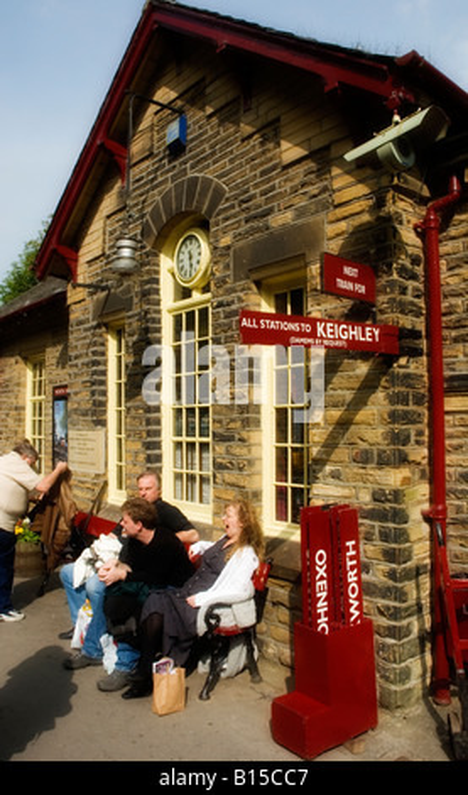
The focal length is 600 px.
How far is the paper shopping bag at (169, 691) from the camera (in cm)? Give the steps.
Edges: (172, 668), (171, 714)
Physical size: about 30.6 cm
Size in pixels = sqrt((172 - 171)^2 + (714 - 668)^2) = 46 px
Distance = focal length * physical size / size in pixels = 600 * 30.6 / 46 = 399.1 cm
